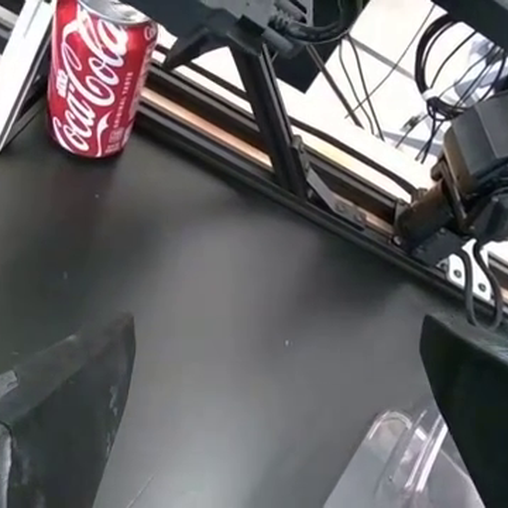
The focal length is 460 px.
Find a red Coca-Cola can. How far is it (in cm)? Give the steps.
Pixel: (103, 33)
Edges: (50, 69), (143, 86)
Size in pixels = sqrt((143 - 50)^2 + (86 - 69)^2) = 95 px
True size ≈ 6.3 cm
Depth = focal length * true size / size in pixels = 460 * 6.3 / 95 = 30.5 cm
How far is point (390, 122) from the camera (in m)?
2.15
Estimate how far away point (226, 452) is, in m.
0.30
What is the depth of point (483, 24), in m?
0.69
